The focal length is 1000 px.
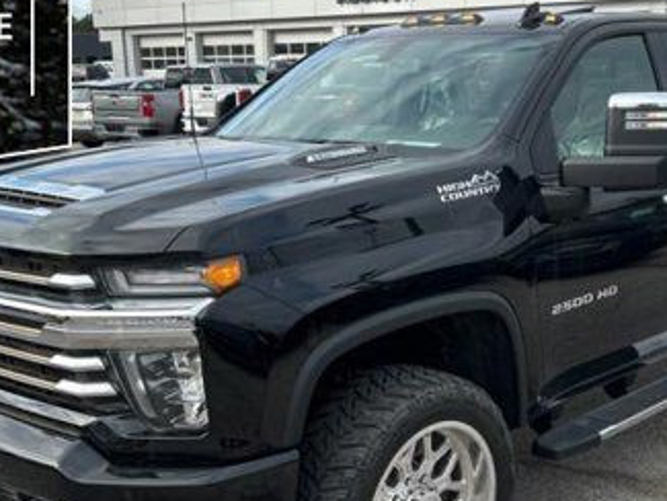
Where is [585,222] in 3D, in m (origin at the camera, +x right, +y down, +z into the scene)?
(0.89, -0.10, 3.44)

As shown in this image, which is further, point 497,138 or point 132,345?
point 497,138

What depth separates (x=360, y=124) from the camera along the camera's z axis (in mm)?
3872

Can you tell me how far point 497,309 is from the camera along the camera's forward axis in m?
3.11

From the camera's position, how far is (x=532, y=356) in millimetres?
3328

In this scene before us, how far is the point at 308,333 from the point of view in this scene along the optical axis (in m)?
2.64

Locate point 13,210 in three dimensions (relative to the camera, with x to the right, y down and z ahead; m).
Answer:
(-0.89, -0.11, 2.92)

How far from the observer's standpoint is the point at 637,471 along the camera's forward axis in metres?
4.19

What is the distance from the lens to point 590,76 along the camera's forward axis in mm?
3722

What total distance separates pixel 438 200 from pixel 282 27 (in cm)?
4428

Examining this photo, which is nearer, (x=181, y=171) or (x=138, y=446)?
(x=138, y=446)

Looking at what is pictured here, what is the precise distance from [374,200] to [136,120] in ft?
52.6

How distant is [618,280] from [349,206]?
1.29m

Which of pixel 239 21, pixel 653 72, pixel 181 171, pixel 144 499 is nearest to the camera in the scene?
pixel 144 499

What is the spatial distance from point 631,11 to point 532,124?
1.10 metres

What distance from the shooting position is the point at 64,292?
265 cm

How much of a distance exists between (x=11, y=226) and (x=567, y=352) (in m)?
1.87

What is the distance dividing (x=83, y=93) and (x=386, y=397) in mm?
18755

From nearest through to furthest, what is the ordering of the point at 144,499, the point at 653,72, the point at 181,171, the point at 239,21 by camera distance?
the point at 144,499 < the point at 181,171 < the point at 653,72 < the point at 239,21

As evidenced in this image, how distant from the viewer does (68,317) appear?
2628mm

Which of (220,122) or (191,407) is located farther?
(220,122)

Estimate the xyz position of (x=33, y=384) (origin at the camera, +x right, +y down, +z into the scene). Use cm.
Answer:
(-82, 37, 283)

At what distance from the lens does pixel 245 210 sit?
2685mm
